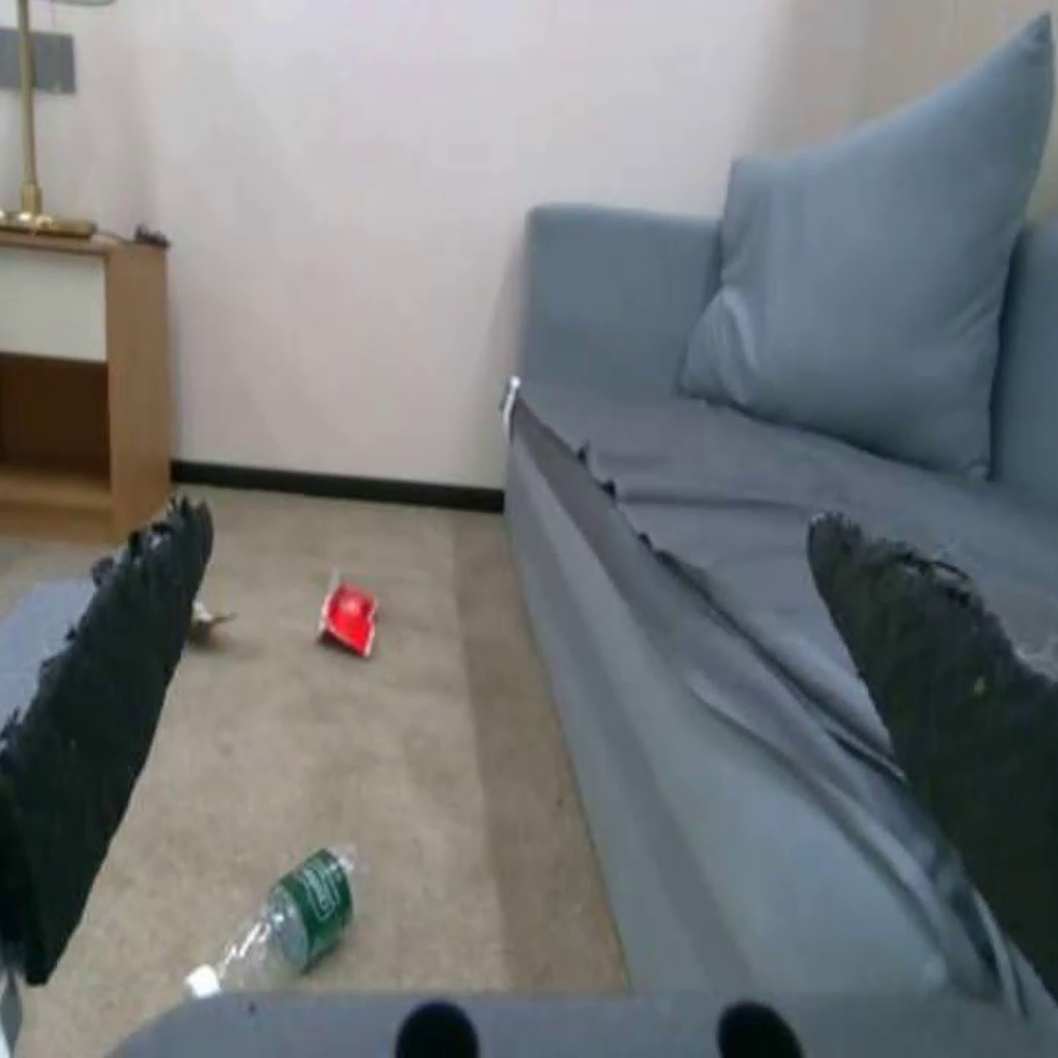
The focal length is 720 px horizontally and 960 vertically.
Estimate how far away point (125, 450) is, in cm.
144.7
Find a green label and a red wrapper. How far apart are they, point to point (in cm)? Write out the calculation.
Green label: at (321, 900), depth ≈ 65.7 cm
Red wrapper: at (346, 614), depth ≈ 119.5 cm
Offset in the image plane ≈ 15.9 cm
Depth offset = 119.5 - 65.7 = 53.8 cm
Straight-line distance = √(offset in the image plane² + depth offset²) = √(15.9² + 53.8²) = 56.1 cm
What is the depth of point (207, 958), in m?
0.658
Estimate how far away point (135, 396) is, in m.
1.486
